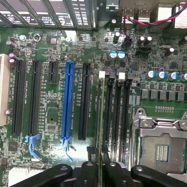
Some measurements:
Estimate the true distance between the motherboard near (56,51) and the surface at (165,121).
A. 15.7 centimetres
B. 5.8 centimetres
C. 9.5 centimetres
A. 15.7 centimetres
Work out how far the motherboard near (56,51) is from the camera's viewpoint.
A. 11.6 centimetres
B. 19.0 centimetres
B. 19.0 centimetres
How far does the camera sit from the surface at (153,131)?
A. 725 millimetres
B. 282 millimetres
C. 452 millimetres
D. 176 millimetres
D. 176 millimetres
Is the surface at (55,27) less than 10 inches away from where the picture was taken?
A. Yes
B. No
A. Yes
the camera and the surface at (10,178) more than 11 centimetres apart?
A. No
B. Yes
B. Yes
